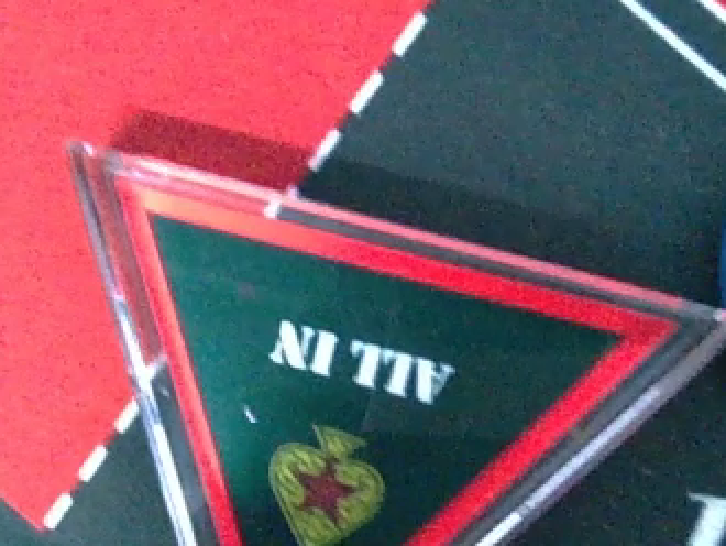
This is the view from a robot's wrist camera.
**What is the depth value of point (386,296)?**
Roughly 0.094 metres.

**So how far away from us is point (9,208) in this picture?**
Roughly 0.100 metres.

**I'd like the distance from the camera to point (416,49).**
Roughly 0.094 metres.

